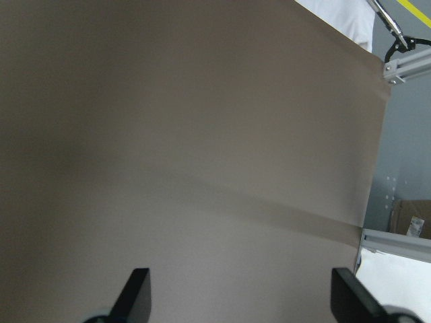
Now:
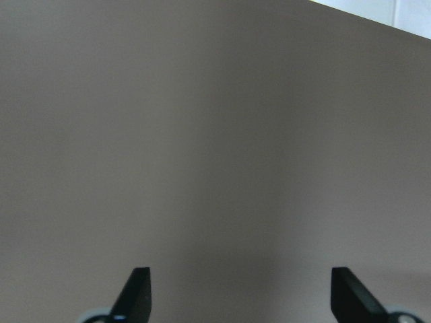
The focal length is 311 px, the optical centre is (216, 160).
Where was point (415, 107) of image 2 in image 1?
[252, 49]
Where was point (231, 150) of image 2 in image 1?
[56, 40]
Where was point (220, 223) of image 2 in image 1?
[26, 102]
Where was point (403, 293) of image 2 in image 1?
[188, 193]
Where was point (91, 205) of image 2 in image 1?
out of view
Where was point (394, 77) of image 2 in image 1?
[242, 19]
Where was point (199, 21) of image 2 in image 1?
out of view
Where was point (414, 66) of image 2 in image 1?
[263, 15]
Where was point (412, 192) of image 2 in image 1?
[224, 118]
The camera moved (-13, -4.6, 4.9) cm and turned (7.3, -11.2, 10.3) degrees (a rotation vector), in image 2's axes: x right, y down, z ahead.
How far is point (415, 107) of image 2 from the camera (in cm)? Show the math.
In image 1: (252, 49)
Lens distortion: small
Without the rotation = (252, 49) rotated by (-7.3, 11.2, -10.3) degrees = (296, 79)
Disparity in x = 296 - 415 = -119 px
Pixels from centre = 296 - 216 = 80 px
Depth = (focal length · move right - pixels from centre · move ahead) / disparity = (311 · (-13) - 80 · 4.9) / (-119) = (-4043 - 392) / (-119) = -4435 / (-119) = 37.3 cm
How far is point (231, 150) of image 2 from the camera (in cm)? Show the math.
In image 1: (56, 40)
Lens distortion: small
Without the rotation = (56, 40) rotated by (-7.3, 11.2, -10.3) degrees = (117, 113)
Disparity in x = 117 - 231 = -114 px
Pixels from centre = 117 - 216 = -99 px
Depth = (focal length · move right - pixels from centre · move ahead) / disparity = (311 · (-13) - (-99) · 4.9) / (-114) = (-4043 - (-485.1)) / (-114) = -3557.9 / (-114) = 31.2 cm
